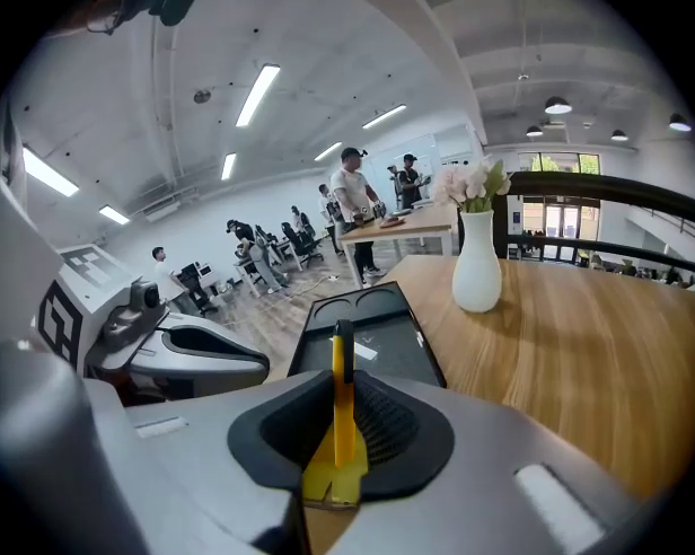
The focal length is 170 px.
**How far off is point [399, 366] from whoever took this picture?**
About 20.6 centimetres

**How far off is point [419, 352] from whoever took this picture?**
About 21.5 centimetres

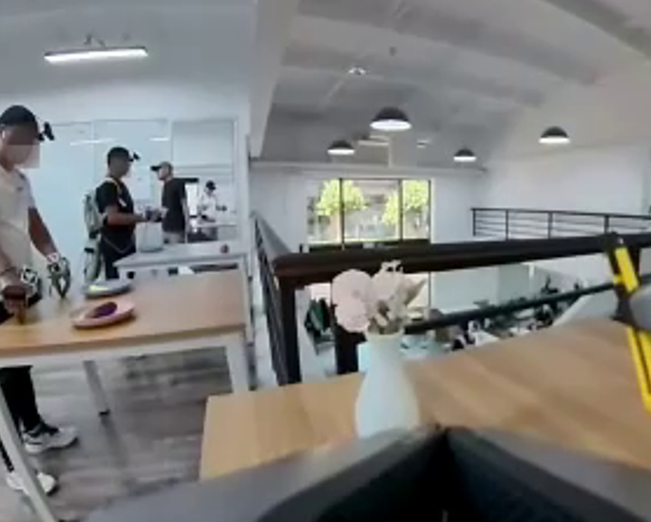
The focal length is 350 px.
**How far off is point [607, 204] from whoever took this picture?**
About 472.3 centimetres

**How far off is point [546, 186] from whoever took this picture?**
About 570.3 centimetres

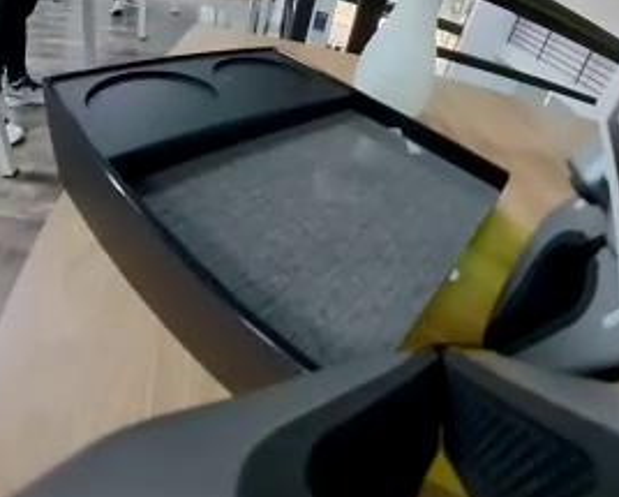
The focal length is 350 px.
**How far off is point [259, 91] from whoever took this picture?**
About 24.0 centimetres

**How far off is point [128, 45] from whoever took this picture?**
About 235.4 centimetres

